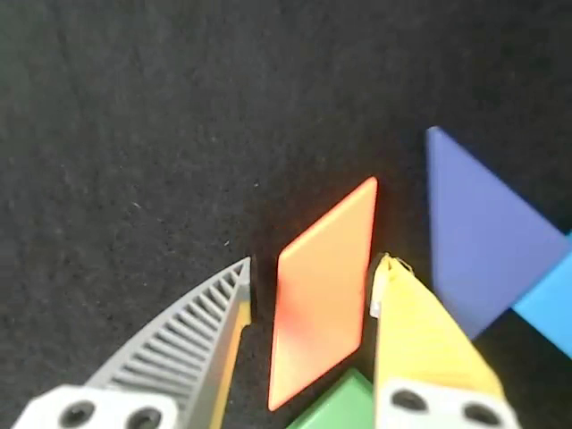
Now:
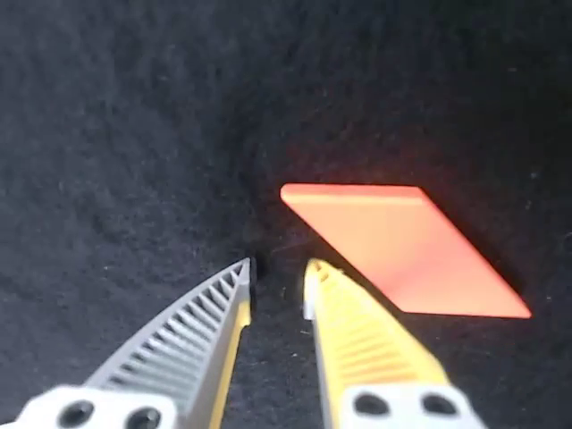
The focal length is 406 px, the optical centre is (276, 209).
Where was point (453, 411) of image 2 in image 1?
on the gripper
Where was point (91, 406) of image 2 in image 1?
on the gripper
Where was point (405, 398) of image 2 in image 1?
on the gripper
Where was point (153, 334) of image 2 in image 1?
on the gripper
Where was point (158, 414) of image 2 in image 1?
on the gripper
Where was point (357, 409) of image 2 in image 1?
on the gripper
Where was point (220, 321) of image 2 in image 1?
on the gripper
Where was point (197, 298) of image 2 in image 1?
on the gripper
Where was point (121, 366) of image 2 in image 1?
on the gripper
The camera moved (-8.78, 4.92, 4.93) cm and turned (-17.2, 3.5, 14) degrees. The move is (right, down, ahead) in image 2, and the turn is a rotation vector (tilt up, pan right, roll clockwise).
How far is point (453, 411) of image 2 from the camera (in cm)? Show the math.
Match in image 1: it moves with the camera, so can't triangulate
Depth by eye ~ 7.2 cm
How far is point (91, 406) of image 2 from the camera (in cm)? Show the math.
Match in image 1: it moves with the camera, so can't triangulate
Depth by eye ~ 7.2 cm
